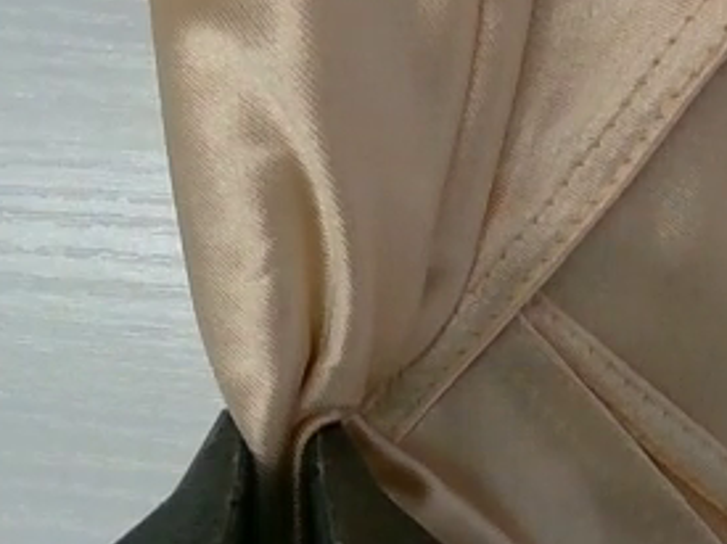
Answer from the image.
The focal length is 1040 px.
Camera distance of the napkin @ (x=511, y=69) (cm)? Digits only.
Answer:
13.7
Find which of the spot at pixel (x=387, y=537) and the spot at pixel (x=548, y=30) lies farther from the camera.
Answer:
spot at pixel (x=548, y=30)
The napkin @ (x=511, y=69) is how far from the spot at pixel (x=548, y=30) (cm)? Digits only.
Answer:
0.7
